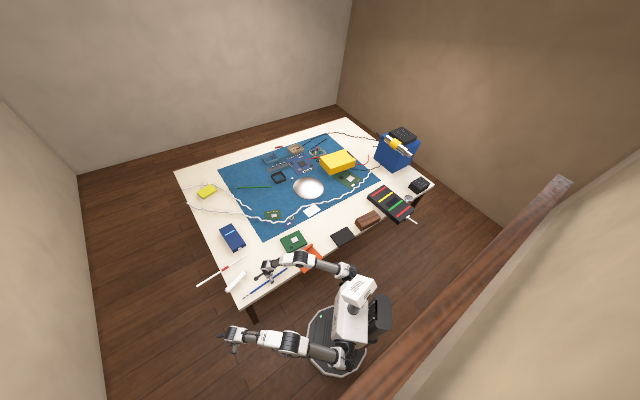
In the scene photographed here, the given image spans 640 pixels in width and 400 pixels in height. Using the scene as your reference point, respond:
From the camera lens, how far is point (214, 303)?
2376 mm

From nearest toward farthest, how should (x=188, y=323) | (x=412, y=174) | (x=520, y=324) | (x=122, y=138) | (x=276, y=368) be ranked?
(x=520, y=324) < (x=276, y=368) < (x=188, y=323) < (x=412, y=174) < (x=122, y=138)

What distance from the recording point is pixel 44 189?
2.379 meters

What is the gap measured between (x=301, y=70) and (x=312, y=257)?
3.970 meters

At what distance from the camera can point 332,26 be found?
4.049 metres

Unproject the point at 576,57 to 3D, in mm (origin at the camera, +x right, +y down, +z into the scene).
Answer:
(2531, -1406, 2246)

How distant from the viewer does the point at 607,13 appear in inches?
79.18

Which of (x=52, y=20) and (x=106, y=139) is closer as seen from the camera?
(x=52, y=20)

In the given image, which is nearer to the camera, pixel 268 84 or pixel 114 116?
pixel 114 116

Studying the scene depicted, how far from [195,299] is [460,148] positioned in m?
4.063

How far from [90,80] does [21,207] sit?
1672mm

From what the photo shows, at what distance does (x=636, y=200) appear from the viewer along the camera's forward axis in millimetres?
1233

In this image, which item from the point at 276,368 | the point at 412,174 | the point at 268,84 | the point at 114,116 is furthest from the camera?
the point at 268,84

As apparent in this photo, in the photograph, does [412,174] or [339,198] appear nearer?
[339,198]

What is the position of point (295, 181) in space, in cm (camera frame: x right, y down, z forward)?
(-27.4, -20.7, 254.7)

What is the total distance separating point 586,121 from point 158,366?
15.688ft

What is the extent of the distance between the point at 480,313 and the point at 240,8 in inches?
169.86

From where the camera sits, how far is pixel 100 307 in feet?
7.373

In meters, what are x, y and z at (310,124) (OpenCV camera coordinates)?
(-0.197, -1.562, 4.709)

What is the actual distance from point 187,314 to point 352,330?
6.118 feet

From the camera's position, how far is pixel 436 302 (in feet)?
4.000

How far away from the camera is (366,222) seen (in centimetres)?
220.7

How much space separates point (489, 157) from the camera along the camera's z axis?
126.65 inches
